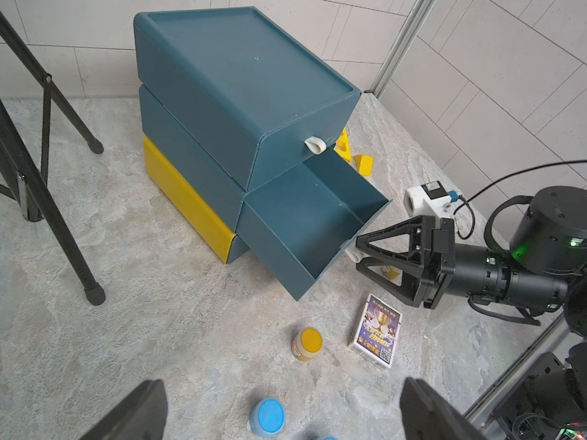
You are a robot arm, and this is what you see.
(1) How wide is the printed card box from the gripper's point of view? Report lengths in millimetres.
Solution: 63
(2) Can you tell how far the printed card box is from the camera? Report lengths in millimetres.
Solution: 422
